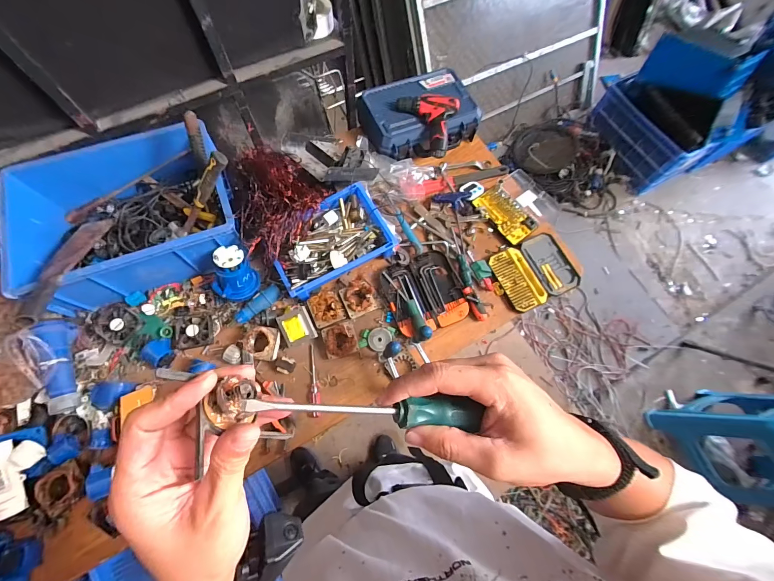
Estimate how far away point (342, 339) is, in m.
0.826
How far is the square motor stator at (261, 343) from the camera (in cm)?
82.3
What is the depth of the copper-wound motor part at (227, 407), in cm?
18.5
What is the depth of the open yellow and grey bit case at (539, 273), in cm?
97.3
